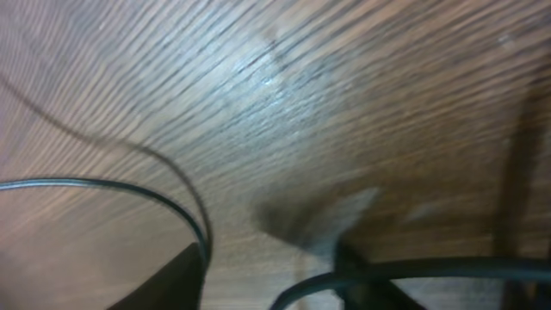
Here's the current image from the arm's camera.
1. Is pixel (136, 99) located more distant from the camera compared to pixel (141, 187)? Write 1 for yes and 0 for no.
0
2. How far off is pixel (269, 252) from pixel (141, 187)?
about 7.0 centimetres
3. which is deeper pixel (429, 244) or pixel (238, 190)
pixel (238, 190)
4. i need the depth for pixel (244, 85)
about 8.4 centimetres
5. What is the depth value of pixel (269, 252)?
about 11.4 centimetres
